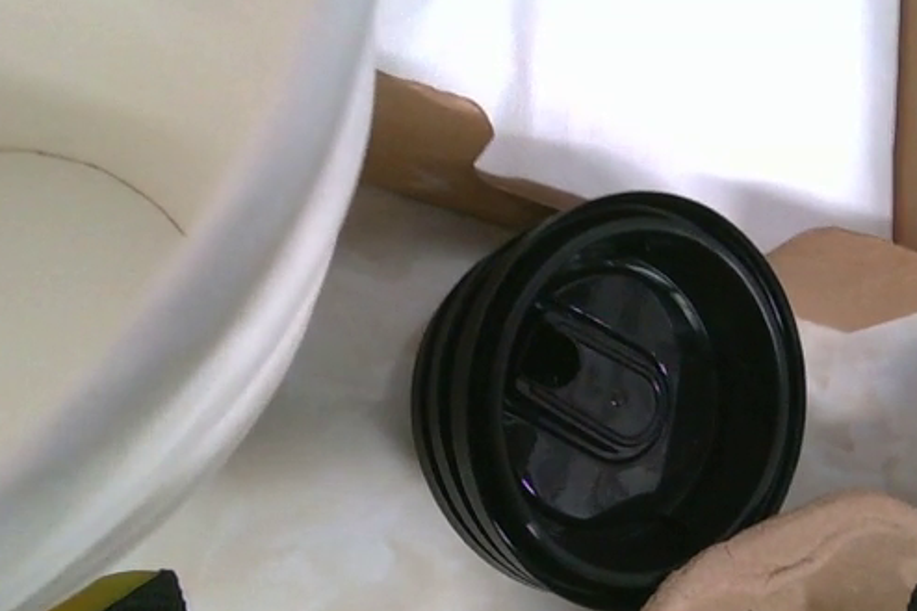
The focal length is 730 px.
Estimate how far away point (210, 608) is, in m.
0.161
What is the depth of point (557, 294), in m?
0.173
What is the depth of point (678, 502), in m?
0.183
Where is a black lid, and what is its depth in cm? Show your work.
Location: (611, 392)
Endpoints: (445, 514), (776, 284)
Size in the image = √((776 − 445)² + (514 − 284)²) = 403 px
Real size ≈ 9.5 cm
Distance from the camera = focal length × real size / size in the image = 730 × 9.5 / 403 = 17.2 cm
